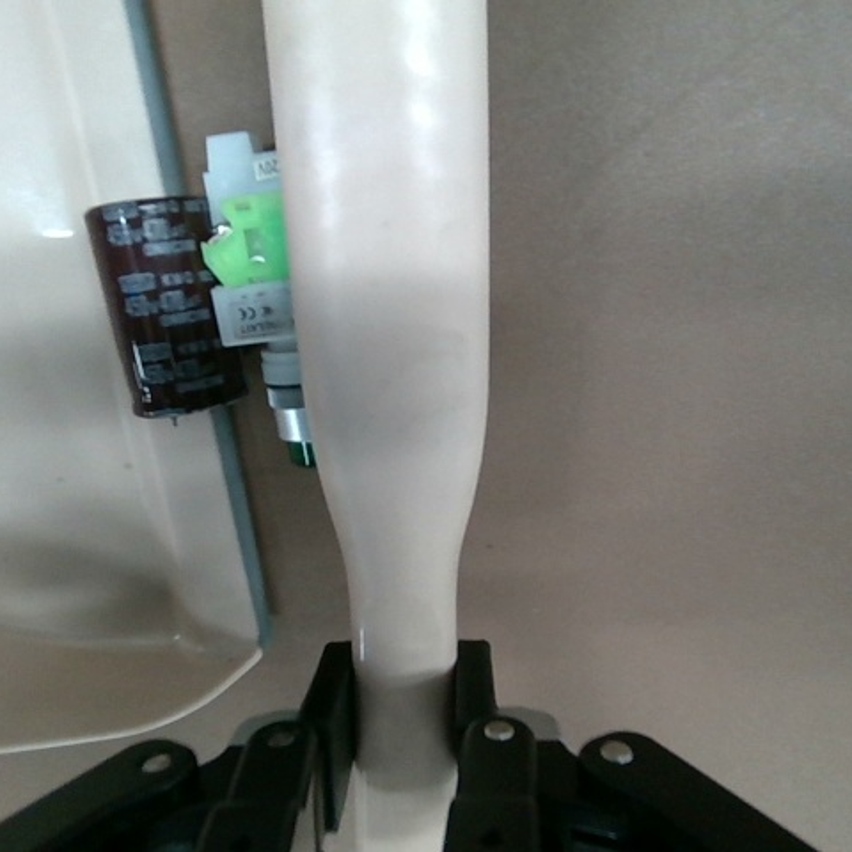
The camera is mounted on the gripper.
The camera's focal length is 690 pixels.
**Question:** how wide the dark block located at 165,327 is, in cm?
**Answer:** Close to 2.5 centimetres.

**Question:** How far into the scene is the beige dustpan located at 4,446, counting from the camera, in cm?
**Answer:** Estimated at 20.8 centimetres.

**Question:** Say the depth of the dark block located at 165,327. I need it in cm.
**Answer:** It's roughly 17.0 centimetres from the lens.

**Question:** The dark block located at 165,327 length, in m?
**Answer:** I make the dark block located at 165,327 about 0.053 metres.

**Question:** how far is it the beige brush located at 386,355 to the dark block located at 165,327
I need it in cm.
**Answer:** Around 7.2 centimetres, point to point.

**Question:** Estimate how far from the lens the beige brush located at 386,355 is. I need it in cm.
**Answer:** Around 13.0 centimetres.

